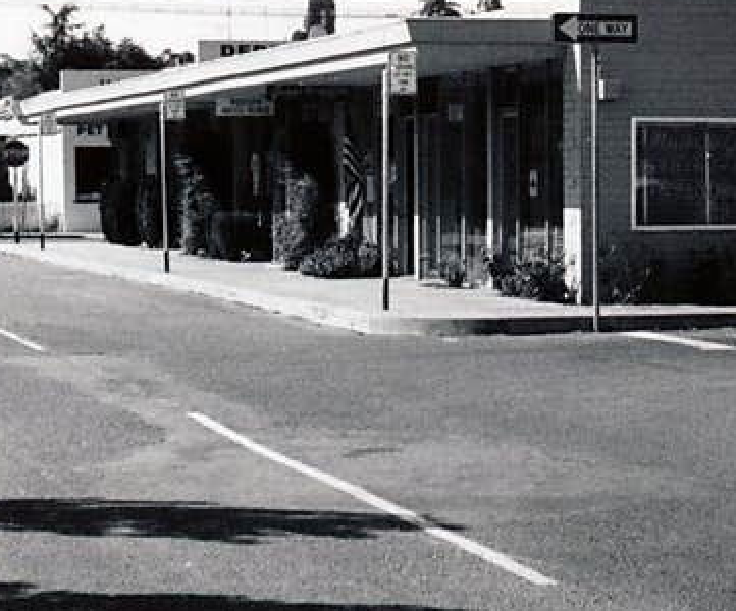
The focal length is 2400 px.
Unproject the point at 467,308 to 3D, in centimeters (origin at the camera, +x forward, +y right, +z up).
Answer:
(2766, 115, -3)

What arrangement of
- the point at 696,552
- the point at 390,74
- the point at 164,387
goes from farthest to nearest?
the point at 390,74, the point at 164,387, the point at 696,552

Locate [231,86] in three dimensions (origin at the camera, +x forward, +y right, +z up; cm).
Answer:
(3868, -216, 348)

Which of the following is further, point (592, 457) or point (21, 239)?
point (21, 239)

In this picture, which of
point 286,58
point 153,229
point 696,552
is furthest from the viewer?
point 153,229

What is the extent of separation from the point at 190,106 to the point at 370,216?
30.1 ft

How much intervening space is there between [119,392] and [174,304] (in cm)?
1209

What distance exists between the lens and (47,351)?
23079mm

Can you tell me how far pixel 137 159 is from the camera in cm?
5645

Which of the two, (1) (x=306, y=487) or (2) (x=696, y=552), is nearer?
(2) (x=696, y=552)

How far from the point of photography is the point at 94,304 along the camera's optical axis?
102 ft

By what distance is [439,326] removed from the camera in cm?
2538

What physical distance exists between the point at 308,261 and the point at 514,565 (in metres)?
26.6

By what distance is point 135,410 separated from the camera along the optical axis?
681 inches

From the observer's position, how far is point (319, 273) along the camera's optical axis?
36.3 meters

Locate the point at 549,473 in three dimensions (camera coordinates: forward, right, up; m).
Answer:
(13.48, 1.02, -0.95)

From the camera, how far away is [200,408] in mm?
17486

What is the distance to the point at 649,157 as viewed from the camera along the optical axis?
29.0 meters

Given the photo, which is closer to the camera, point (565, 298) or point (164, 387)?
point (164, 387)

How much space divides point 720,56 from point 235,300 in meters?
7.11

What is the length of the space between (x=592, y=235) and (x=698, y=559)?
17.8 m

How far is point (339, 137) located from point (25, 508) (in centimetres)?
2804

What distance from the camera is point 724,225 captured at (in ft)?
95.9
